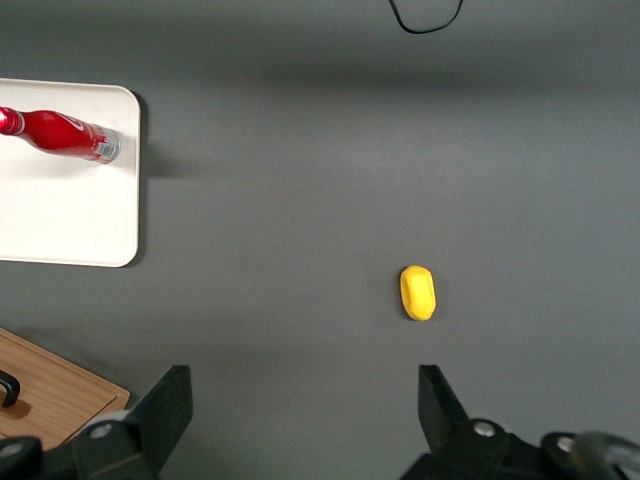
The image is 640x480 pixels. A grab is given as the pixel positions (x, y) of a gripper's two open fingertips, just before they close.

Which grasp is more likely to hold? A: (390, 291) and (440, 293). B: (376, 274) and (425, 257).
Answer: A

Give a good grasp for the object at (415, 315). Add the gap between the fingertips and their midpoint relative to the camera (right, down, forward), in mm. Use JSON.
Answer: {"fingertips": [[393, 292], [436, 289]], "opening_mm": 64, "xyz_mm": [135, 75, 572]}

